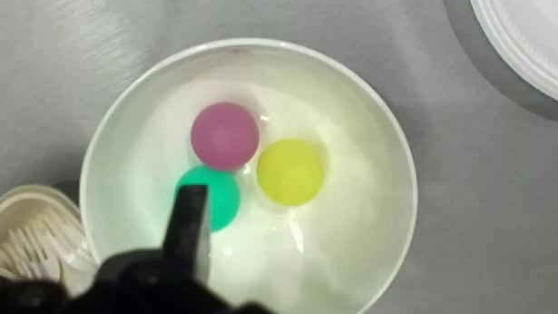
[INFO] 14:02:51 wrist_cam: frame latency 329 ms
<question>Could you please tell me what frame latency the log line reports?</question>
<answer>The log line reports a frame latency of 329 ms.</answer>
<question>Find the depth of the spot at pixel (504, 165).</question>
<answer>429 mm</answer>
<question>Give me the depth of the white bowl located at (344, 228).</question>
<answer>410 mm</answer>
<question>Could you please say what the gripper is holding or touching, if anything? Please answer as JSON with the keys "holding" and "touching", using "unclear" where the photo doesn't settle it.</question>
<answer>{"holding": "unclear", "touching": "unclear, though a dark finger overlaps the green ball in view"}</answer>
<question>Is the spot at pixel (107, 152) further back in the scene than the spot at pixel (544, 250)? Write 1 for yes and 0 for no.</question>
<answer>0</answer>
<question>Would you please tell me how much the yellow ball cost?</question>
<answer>I'm sorry, but the price of the yellow ball can't be told from this photo.</answer>
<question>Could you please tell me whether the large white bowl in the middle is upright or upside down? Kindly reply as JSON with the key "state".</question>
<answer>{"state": "upright"}</answer>
